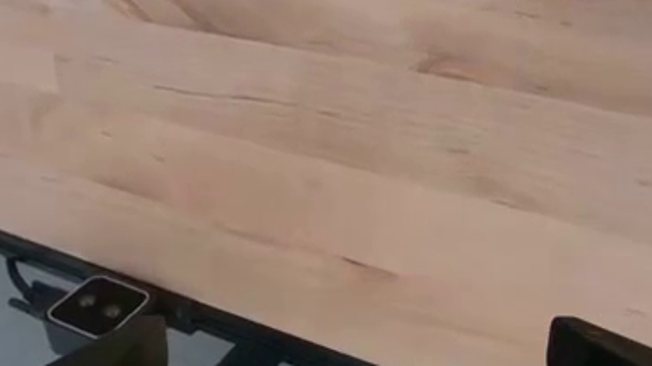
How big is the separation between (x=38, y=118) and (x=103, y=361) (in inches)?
11.34

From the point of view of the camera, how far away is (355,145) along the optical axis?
10.24 inches

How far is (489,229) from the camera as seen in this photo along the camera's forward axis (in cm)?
24.9

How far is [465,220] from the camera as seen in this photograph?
0.252 metres

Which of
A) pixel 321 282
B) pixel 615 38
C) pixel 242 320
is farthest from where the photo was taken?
pixel 242 320

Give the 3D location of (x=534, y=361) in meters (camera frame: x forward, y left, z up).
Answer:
(0.263, -0.095, -0.082)

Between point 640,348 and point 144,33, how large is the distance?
0.837 ft

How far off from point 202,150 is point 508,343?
173 mm

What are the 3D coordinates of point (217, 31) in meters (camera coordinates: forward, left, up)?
(0.267, 0.049, 0.067)

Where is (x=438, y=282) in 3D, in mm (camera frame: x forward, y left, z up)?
(268, -52, -46)

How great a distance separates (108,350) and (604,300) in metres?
0.216

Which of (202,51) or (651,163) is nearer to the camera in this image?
(651,163)

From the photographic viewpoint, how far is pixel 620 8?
0.205m

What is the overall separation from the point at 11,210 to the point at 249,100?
19.9 cm

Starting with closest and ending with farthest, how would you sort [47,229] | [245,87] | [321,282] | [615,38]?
[615,38] → [245,87] → [321,282] → [47,229]

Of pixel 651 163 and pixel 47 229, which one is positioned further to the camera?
pixel 47 229

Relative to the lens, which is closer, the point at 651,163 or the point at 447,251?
the point at 651,163

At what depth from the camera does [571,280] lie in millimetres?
243

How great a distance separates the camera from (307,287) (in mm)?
298

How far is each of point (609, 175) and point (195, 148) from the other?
187 mm

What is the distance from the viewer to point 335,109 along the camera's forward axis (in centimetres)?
25.8

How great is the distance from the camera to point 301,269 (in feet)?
0.966

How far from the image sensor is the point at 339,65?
0.822 ft
